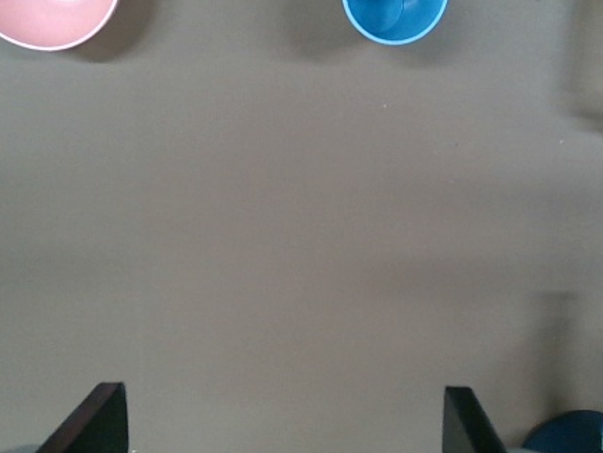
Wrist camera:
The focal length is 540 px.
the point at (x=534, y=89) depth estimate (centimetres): 53
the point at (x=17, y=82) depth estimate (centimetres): 52
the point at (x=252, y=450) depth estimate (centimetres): 63
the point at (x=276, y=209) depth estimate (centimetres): 55
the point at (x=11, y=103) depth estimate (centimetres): 52
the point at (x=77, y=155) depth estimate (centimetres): 54
